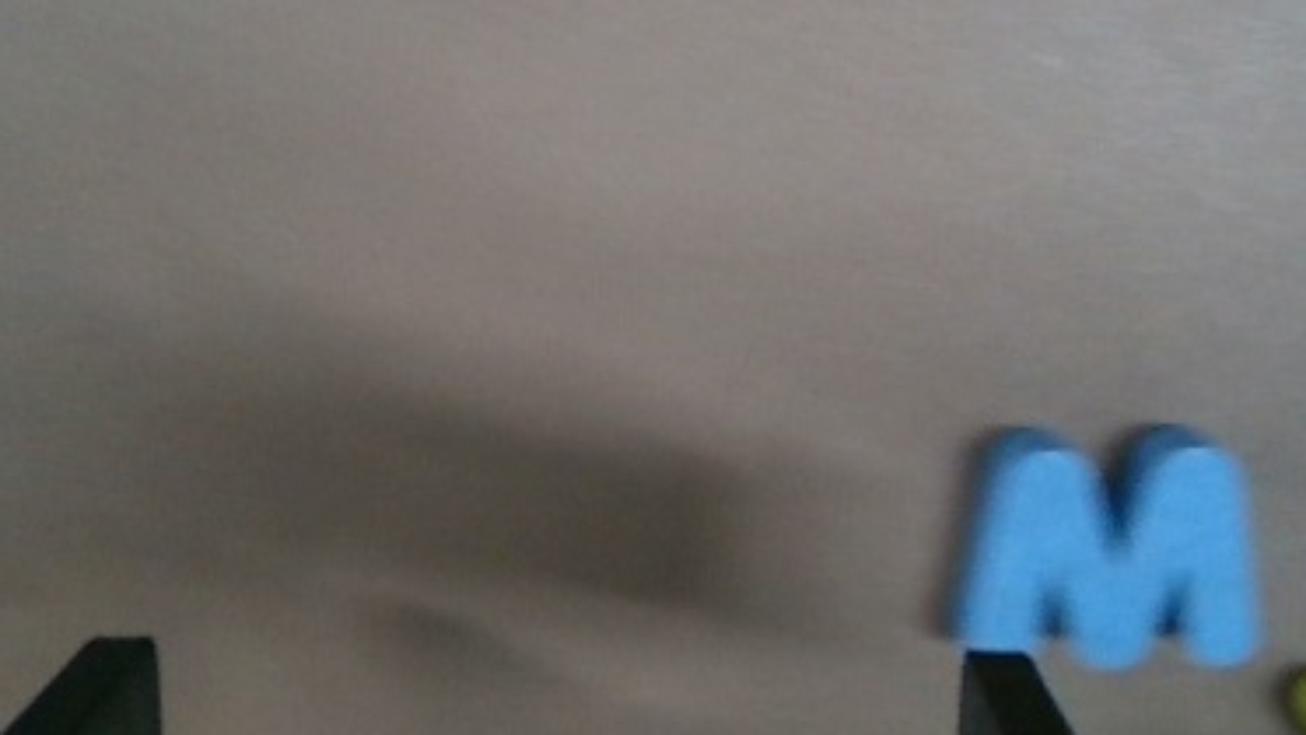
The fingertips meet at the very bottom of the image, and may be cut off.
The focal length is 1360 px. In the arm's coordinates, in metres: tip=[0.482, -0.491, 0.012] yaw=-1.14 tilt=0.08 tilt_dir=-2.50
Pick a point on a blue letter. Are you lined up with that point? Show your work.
Blue letter: at (1052, 572)
Spot straight below the gripper: (570, 632)
Offset right in the picture: about 0.063 m
Offset up in the picture: about 0.011 m
Picture right, in the arm's axes = (cos(yaw), sin(yaw)) = (cos(-1.14), sin(-1.14)) = (0.418, -0.909)
Picture up, in the arm's axes = (-sin(yaw), cos(yaw)) = (0.909, 0.418)
Move = offset right * picture right + offset up * picture up = 0.063 * (0.418, -0.909) + 0.011 * (0.909, 0.418) = (0.036, -0.053) m
Target = tip + move = (0.482, -0.491) + (0.036, -0.053) = (0.518, -0.544) m
Length of the move = sqrt(0.036^2 + (-0.053)^2) = 0.064 m
Lined up (within 0.02 m)? 0.064 >= 0.02, so no
